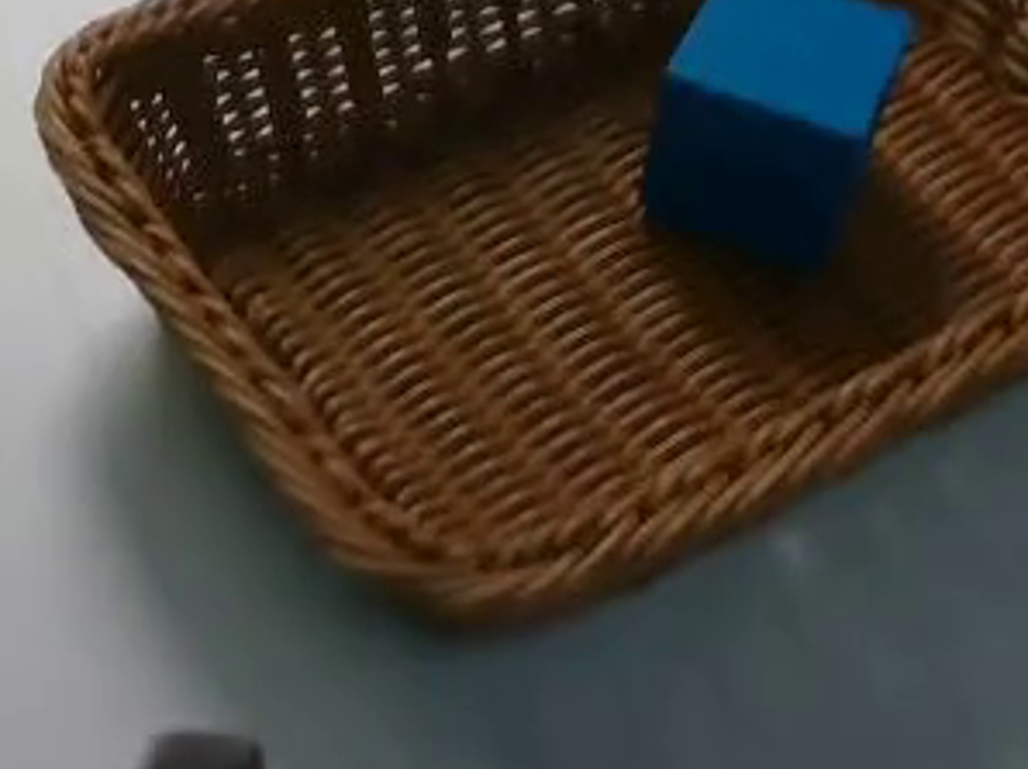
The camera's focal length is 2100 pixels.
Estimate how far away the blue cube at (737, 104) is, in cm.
50.0
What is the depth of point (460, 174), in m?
0.57
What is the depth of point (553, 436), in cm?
51.8
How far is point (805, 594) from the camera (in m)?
0.50
